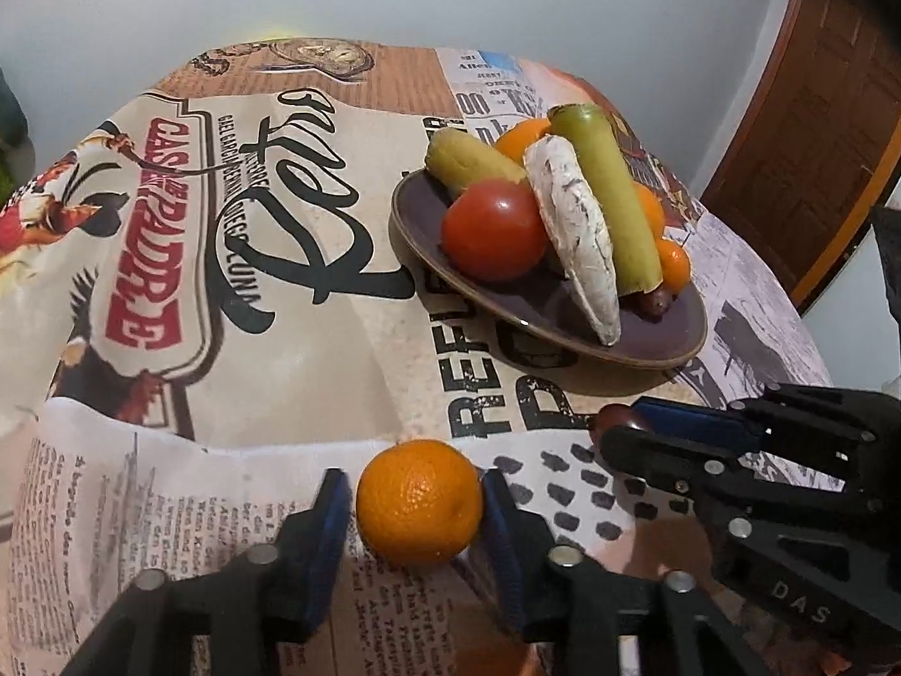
Of the orange at <417, 494> and the peeled pale fruit at <582, 125>, which has the smaller depth? Answer: the orange
Width of the orange at <417, 494> please. Answer: 3.4 centimetres
What's the depth of the brown plate in this frame? Answer: 18.3 centimetres
